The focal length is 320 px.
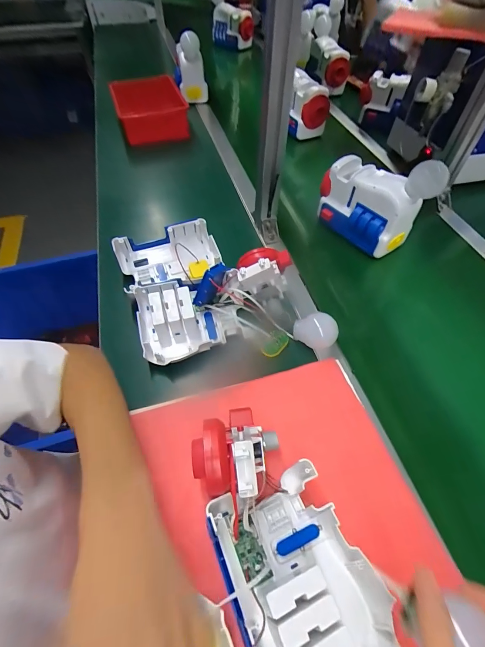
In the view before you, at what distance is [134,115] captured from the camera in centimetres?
84.2

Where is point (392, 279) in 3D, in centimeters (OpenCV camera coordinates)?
(53.2, -15.5, 111.4)

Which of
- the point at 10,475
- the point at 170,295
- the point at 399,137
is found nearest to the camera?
the point at 10,475

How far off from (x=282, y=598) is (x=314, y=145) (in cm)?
102.8

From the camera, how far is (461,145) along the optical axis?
2.218 feet

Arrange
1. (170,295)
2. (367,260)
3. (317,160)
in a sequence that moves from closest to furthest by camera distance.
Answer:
(170,295)
(367,260)
(317,160)

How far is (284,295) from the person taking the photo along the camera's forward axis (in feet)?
1.91

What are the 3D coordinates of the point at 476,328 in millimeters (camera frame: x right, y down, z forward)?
(768, 18, 1032)

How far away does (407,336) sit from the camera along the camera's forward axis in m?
1.18

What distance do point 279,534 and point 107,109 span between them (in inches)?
64.43

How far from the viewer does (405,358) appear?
4.092 feet

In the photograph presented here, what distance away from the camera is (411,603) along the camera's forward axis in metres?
0.26

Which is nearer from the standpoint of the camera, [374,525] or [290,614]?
[290,614]

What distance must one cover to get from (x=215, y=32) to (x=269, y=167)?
0.94 meters

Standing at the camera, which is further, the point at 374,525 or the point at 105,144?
the point at 105,144

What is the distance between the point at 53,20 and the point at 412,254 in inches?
50.90

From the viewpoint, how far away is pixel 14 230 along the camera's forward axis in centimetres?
173.4

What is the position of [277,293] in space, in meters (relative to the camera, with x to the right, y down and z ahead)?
(0.062, -0.053, 0.563)

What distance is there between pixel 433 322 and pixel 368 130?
661mm

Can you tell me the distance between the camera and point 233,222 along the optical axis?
1.10 m

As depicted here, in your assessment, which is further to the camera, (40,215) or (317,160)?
(40,215)

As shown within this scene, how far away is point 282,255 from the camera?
512mm

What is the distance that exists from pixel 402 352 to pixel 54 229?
2.19m
